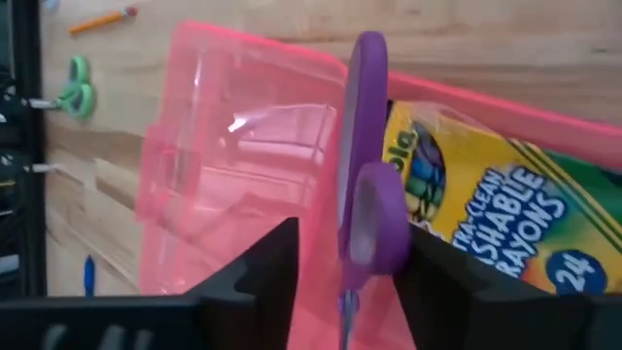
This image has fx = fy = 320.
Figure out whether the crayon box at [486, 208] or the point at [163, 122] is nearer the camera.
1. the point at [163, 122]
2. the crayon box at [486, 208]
2
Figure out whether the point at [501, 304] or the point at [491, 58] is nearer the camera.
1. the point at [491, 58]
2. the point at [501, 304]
2
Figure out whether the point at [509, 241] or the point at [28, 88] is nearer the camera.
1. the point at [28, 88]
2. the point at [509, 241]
2
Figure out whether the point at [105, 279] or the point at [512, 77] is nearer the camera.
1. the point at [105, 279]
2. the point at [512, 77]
2
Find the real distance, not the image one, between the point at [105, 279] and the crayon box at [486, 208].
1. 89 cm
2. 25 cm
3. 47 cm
3
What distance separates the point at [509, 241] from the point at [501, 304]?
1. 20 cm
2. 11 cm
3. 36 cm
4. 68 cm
2
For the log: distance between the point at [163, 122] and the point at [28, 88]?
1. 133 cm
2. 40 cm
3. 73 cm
2
